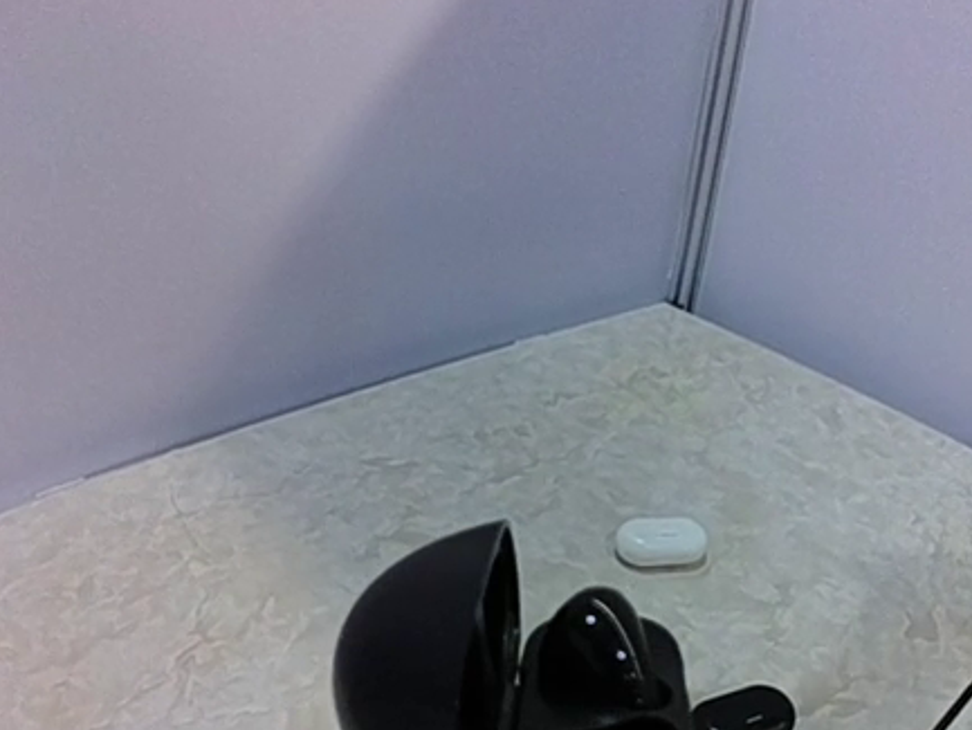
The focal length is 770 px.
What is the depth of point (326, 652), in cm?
42.3
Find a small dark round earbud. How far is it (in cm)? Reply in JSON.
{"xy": [593, 661], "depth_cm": 8.7}
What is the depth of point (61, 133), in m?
0.411
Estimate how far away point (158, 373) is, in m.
0.552
